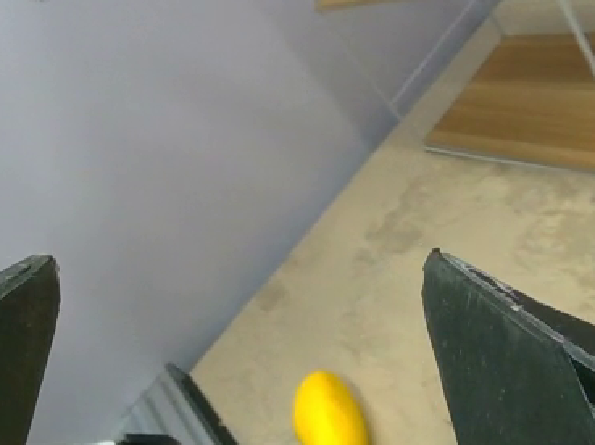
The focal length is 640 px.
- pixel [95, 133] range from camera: 0.743 meters
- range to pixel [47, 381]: 0.801 meters
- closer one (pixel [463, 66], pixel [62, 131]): pixel [62, 131]
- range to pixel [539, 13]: 0.847 meters
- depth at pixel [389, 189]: 0.829 meters
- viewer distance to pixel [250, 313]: 0.852 meters
